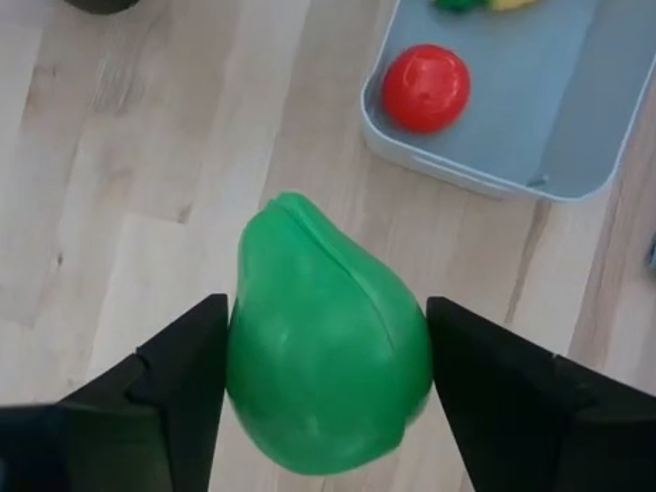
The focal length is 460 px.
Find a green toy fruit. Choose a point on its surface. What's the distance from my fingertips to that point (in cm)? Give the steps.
Where the fingertips would meet: pixel (337, 322), depth ≈ 11.0 cm
Green toy fruit: pixel (328, 379), depth ≈ 8.8 cm
Ahead = object depth - fingertip depth = 8.8 - 11.0 = -2.2 cm
Right of the fingertips ≈ -0.4 cm
Down from the fingertips ≈ 0.7 cm
Straight-line distance = √(ahead² + right² + down²) = √((-2.2)² + (-0.4)² + 0.7²) = 2.3 cm
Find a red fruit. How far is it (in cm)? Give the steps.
Position in the image: (428, 78)
Edges: (383, 88), (469, 88)
Apparent span = 469 - 383 = 86 px
Actual span ≈ 5.2 cm
Distance from the camera = focal length × actual span / apparent span = 460 × 5.2 / 86 = 27.8 cm
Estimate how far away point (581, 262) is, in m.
0.310
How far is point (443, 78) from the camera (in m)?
0.273
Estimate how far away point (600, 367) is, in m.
0.309
